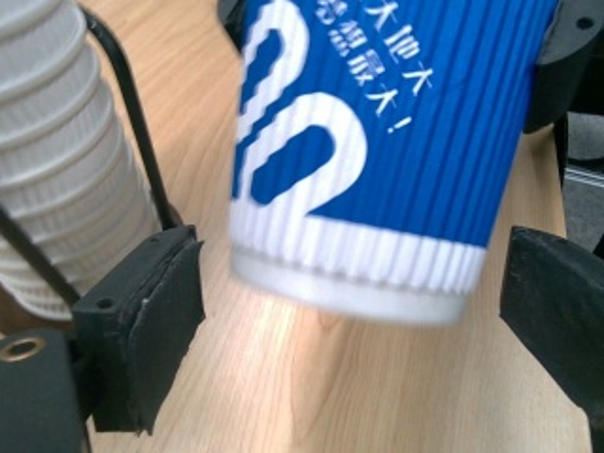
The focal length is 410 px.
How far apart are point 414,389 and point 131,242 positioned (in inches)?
6.00

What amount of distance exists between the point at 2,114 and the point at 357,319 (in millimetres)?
175

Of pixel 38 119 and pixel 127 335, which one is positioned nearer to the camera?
pixel 127 335

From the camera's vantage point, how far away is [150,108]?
32.8 centimetres

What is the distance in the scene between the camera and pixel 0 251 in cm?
15.8

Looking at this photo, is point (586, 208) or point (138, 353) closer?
point (138, 353)

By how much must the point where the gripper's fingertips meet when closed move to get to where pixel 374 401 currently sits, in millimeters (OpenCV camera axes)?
(23, 76, 80)

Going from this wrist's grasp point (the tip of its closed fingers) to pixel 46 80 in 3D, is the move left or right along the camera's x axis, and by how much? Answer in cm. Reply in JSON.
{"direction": "left", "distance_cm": 8.9}

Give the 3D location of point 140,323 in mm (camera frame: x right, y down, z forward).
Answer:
(-27, 16, 69)

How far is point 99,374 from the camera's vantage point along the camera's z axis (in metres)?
0.067

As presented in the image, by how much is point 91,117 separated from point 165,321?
102mm

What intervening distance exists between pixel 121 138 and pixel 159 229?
0.213 feet

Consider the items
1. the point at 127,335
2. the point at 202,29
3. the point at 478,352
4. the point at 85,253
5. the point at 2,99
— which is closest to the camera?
the point at 127,335

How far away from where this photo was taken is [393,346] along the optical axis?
0.211 metres

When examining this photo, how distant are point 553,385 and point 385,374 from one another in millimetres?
83

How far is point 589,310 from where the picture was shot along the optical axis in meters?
0.071

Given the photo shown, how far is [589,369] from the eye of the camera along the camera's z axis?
7.1cm

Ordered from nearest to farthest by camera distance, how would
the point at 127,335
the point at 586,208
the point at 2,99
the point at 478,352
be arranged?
the point at 127,335 < the point at 2,99 < the point at 478,352 < the point at 586,208

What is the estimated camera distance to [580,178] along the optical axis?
1.294 meters

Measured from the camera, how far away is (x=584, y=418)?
7.44 inches

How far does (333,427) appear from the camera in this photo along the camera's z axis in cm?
18.6

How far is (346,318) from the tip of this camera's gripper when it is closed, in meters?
0.115

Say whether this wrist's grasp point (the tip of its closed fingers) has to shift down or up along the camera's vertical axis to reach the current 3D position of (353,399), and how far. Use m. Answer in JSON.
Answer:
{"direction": "down", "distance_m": 0.075}

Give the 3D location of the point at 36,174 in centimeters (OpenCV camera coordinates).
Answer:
(-8.8, -1.7, 13.6)

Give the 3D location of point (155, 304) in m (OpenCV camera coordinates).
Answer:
(-0.026, 0.014, 0.074)

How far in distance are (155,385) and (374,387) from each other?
145 millimetres

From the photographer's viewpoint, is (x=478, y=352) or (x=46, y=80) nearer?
(x=46, y=80)
